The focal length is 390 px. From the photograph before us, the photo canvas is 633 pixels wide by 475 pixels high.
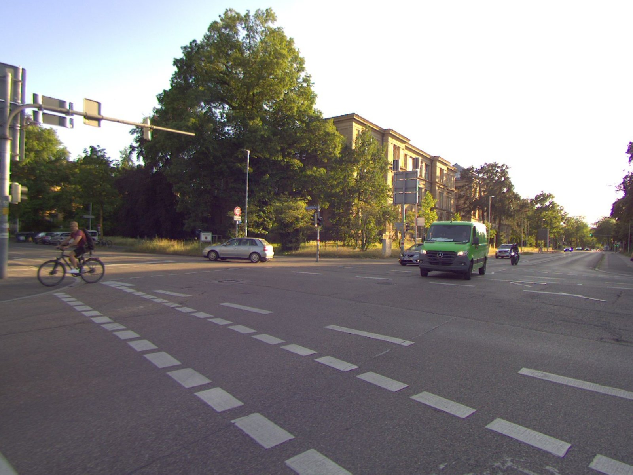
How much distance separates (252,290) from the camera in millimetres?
10076

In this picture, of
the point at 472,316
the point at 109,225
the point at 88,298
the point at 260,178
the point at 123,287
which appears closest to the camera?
the point at 472,316

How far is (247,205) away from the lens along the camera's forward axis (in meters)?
39.5

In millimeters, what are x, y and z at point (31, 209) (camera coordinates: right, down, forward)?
(-47059, -4447, 64717)

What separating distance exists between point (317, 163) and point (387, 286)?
137 ft

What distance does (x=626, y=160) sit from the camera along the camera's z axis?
33673 mm

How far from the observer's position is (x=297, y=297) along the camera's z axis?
9.08 m

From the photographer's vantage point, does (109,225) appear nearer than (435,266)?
No

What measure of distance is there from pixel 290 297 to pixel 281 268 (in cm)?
741

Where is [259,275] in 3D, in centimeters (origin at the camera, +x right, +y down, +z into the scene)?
(-195, 125, 1341)

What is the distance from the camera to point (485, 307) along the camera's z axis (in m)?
8.41

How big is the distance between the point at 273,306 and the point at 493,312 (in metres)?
4.54

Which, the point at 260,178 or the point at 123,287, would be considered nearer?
the point at 123,287

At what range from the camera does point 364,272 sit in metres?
15.6

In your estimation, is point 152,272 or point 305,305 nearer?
point 305,305

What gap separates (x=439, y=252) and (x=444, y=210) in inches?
2631

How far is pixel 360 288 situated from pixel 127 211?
56043 millimetres

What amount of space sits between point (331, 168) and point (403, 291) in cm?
3110

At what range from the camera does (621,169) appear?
35.6 meters

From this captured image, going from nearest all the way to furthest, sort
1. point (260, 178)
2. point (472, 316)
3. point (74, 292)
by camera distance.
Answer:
point (472, 316) < point (74, 292) < point (260, 178)

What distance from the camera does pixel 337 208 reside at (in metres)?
40.4

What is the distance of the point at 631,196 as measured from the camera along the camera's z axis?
31.6 m

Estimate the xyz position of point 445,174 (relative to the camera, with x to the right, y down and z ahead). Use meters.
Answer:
(26.34, -12.39, 79.25)
